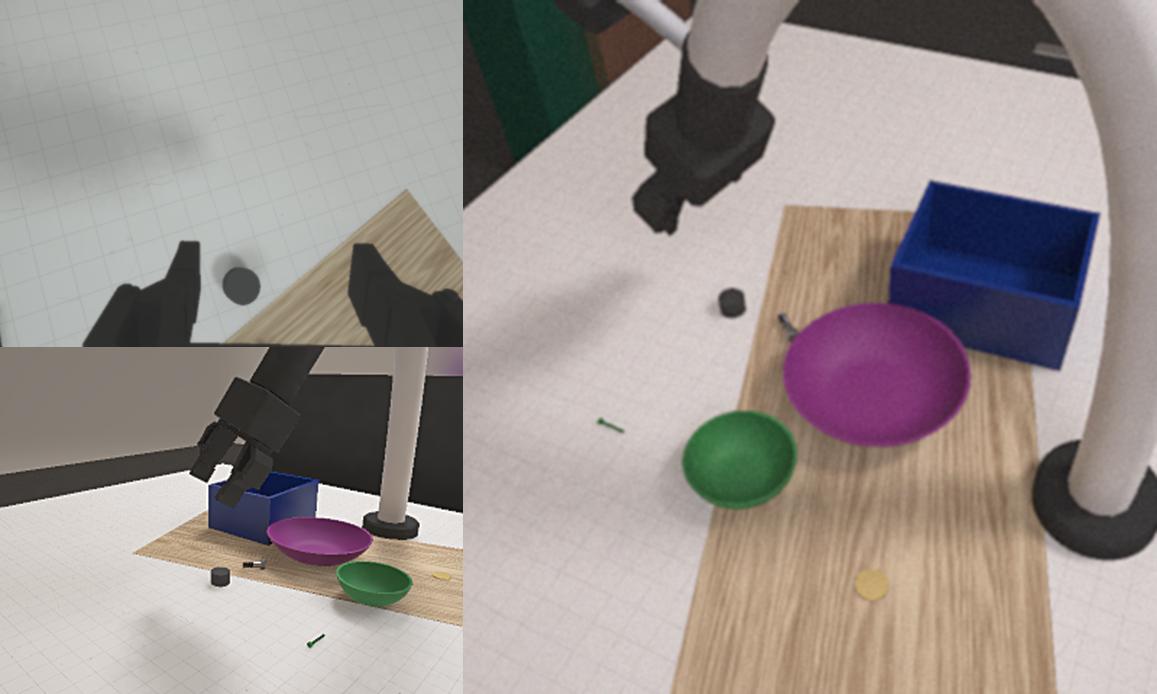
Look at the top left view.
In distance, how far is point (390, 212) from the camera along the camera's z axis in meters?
0.31

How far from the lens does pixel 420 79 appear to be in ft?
1.11

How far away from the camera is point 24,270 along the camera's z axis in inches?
10.22

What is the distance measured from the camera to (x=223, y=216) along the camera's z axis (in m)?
0.29

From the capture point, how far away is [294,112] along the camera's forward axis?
1.025 feet

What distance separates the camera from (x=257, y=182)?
0.30 m

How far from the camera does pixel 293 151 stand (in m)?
0.31

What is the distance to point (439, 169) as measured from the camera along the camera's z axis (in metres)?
0.32

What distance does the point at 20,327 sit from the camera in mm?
253
